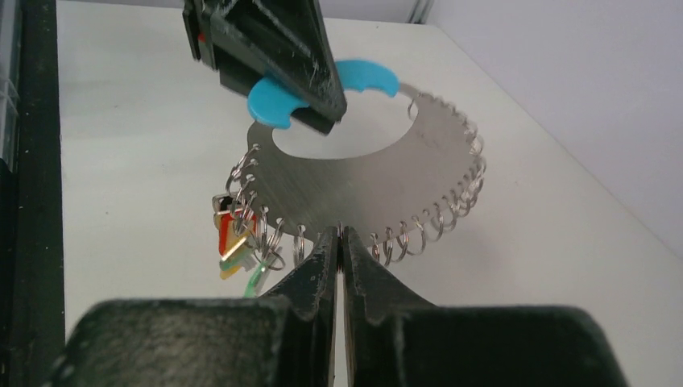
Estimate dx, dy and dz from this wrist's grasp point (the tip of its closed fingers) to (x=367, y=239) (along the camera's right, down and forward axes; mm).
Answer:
(13, 6, 23)

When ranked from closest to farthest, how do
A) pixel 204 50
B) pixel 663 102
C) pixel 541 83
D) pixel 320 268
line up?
pixel 320 268, pixel 204 50, pixel 663 102, pixel 541 83

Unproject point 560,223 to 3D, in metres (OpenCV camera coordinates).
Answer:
(0.292, 0.040, 0.463)

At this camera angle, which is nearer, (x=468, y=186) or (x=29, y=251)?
(x=468, y=186)

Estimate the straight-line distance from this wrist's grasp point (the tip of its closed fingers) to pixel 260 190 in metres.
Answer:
0.059

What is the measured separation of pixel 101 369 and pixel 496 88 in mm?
746

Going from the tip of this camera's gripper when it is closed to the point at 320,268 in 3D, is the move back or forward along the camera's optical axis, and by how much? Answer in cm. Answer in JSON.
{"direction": "back", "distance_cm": 5.3}

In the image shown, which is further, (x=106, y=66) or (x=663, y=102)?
(x=663, y=102)

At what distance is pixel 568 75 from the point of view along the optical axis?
22.14 inches

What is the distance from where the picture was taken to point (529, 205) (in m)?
0.470

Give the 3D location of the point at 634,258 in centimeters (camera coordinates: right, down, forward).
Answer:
(38.9, 8.6, 46.0)

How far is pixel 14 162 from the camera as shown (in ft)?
1.040

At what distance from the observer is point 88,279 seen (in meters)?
0.263

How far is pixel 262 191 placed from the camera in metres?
0.185

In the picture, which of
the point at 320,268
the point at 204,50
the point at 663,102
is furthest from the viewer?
the point at 663,102

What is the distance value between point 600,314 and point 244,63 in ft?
1.457

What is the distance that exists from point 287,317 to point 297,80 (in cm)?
17.0

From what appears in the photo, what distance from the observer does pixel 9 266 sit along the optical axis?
10.34 inches

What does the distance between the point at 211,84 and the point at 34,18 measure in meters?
0.242

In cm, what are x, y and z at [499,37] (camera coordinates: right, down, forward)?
(29.5, -29.8, 65.4)

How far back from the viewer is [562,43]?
0.560m

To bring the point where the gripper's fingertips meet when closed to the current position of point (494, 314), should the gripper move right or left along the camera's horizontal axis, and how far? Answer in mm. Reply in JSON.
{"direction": "right", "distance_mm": 16}

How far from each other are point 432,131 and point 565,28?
1.640 feet

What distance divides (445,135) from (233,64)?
136 mm

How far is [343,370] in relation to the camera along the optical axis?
0.251 ft

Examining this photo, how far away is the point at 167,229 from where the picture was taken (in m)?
0.307
